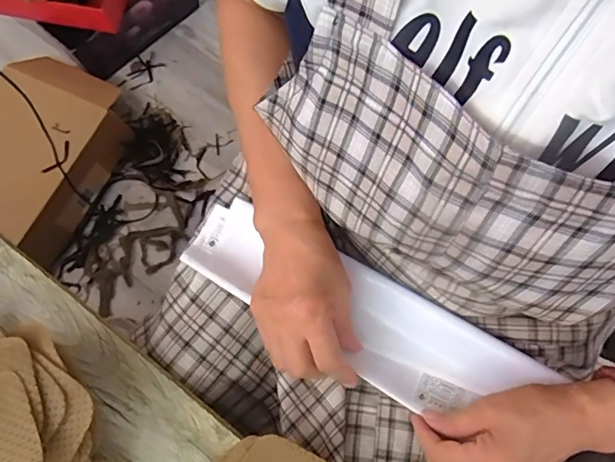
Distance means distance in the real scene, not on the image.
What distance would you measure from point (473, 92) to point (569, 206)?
7.0cm

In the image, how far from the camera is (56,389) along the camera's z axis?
329mm

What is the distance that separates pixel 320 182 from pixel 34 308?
0.280 meters

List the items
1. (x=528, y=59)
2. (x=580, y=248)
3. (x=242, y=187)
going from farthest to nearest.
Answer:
(x=242, y=187), (x=580, y=248), (x=528, y=59)

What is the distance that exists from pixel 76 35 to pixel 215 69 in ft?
0.977

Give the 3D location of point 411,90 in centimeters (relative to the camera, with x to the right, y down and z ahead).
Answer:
(5.3, -7.2, 24.4)

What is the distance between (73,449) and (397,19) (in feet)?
1.101

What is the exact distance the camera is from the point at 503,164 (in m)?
0.220

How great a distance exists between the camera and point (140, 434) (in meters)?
0.386

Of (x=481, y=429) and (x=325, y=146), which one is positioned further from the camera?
(x=481, y=429)

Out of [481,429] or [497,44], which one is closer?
[497,44]

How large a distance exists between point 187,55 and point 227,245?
0.844 meters

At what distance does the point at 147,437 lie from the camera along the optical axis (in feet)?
1.266

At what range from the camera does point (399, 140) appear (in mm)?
263

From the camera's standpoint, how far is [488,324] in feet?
1.328

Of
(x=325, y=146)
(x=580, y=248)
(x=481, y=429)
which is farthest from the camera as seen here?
(x=481, y=429)

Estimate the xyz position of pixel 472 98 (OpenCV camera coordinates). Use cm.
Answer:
(8.1, -6.5, 23.2)

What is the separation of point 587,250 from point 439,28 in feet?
0.442

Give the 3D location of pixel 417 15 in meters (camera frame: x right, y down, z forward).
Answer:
(0.054, -0.105, 0.233)

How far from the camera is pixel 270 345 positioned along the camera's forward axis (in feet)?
1.260

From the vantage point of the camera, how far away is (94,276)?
0.969 metres

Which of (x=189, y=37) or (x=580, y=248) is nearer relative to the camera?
(x=580, y=248)

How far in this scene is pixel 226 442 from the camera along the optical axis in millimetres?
380
